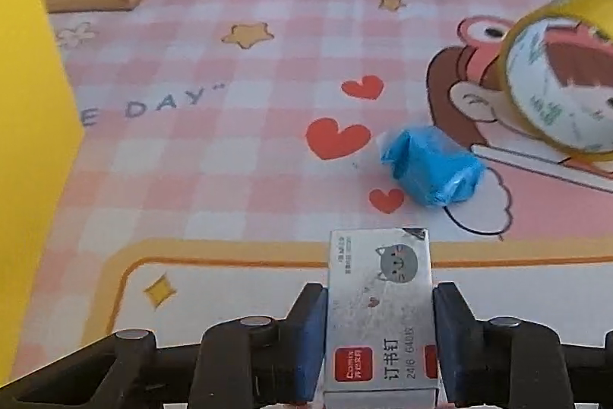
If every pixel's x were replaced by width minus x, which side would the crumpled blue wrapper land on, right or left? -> left
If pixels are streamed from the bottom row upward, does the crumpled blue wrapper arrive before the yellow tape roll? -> yes
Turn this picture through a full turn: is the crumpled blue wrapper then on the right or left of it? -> right
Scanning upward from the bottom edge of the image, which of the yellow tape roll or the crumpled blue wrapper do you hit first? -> the crumpled blue wrapper
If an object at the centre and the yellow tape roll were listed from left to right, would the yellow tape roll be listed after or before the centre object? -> after
